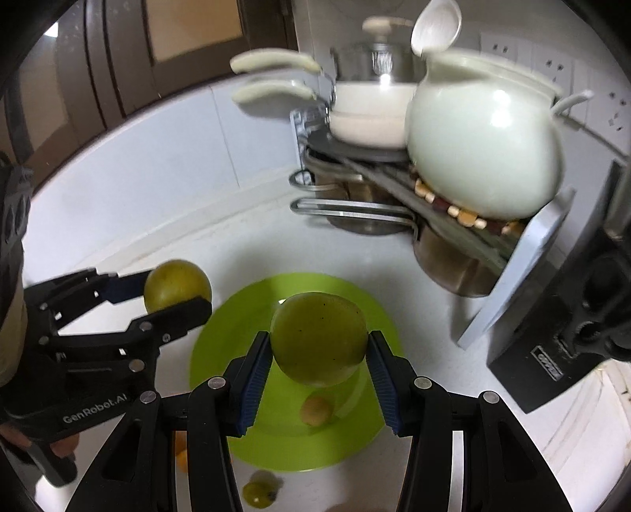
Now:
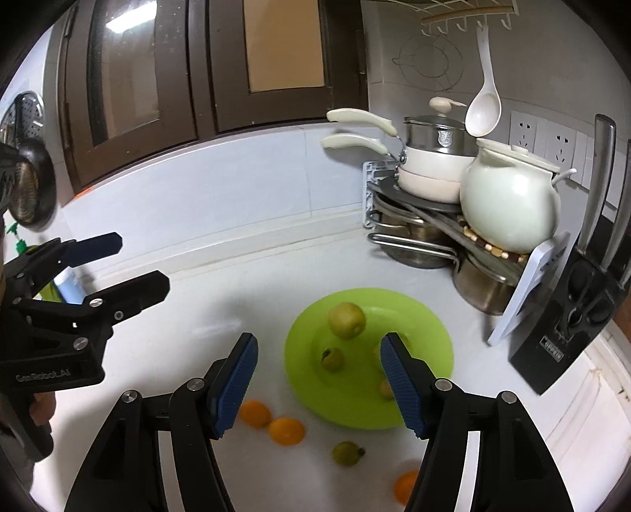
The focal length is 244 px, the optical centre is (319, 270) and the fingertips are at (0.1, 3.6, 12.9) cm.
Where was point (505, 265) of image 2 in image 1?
[481, 239]
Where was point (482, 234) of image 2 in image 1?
[442, 192]
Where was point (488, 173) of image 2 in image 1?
[444, 96]
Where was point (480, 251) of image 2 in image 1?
[439, 218]
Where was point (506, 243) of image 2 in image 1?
[482, 204]
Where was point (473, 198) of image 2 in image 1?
[425, 136]
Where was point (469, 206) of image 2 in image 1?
[420, 148]
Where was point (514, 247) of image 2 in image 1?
[495, 210]
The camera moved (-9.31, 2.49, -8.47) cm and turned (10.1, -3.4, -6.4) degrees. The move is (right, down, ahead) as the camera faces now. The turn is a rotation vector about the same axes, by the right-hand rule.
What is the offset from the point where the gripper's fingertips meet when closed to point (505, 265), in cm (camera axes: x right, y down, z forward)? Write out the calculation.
In image 1: (481, 239)
Lens distortion: large, but it mostly cancels out here
With the camera's turn undone = (481, 239) rotated by (-10.1, 3.4, 6.4) degrees = (503, 302)
Shift in y = 302 − 265 = 37 px
Pixels from centre = 302 − 270 = 32 px
Depth = (focal length × move down − pixels from centre × move ahead) ÷ shift = (244 × 2.49 − 32 × (-8.47)) ÷ 37 = (607.56 − (-271.04)) ÷ 37 = 878.6 ÷ 37 = 23.7 cm
Right of the camera ≈ 23.1 cm
Down from the camera ≈ -0.7 cm
From the fingertips = (right, down, depth) − fingertips = (23.1, -0.7, 23.7) − (0.1, 3.6, 12.9) = (23.0, -4.3, 10.8) cm
Between the fingers? no
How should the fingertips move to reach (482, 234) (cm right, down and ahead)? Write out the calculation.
In image 1: (442, 192)
Lens distortion: too large to triangulate
Estimated depth ≈ 26.2 cm
Right of the camera ≈ 21.1 cm
Down from the camera ≈ -4.6 cm
From the fingertips = (right, down, depth) − fingertips = (21.1, -4.6, 26.2) − (0.1, 3.6, 12.9) = (21.0, -8.2, 13.3) cm
Between the fingers? no
